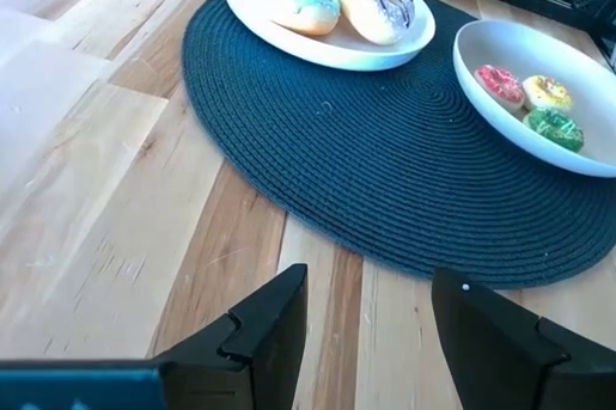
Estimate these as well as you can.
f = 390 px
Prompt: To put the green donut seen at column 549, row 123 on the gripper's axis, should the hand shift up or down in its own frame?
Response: Go up.

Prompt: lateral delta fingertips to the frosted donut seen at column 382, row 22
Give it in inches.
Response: It's 0.8in right.

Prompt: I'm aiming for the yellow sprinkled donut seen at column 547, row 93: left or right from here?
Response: right

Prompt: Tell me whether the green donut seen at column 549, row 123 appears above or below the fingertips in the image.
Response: The green donut seen at column 549, row 123 appears above the fingertips in the image.

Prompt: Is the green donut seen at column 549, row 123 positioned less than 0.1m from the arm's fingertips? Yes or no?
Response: No.

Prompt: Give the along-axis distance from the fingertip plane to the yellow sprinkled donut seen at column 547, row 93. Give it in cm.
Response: I'd say 26.2cm.

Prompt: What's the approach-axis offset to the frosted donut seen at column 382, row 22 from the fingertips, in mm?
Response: Looks like 264mm.

